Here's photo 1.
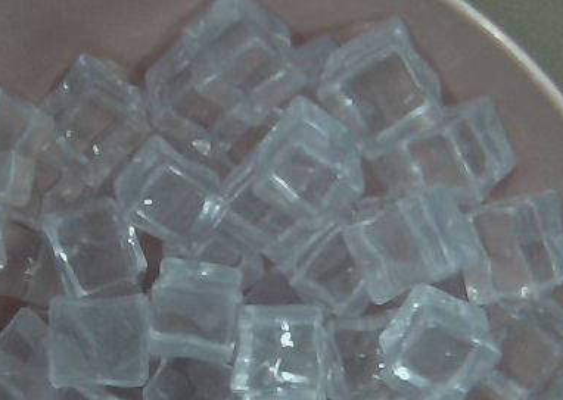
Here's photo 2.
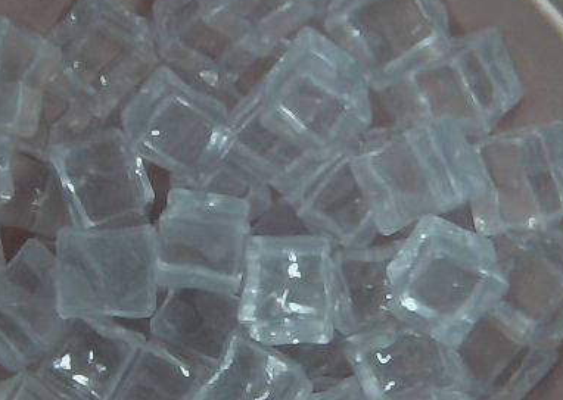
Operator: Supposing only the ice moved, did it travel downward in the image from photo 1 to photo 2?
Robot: no
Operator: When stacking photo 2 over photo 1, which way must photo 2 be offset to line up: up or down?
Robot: down
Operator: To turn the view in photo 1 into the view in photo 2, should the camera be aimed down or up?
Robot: down
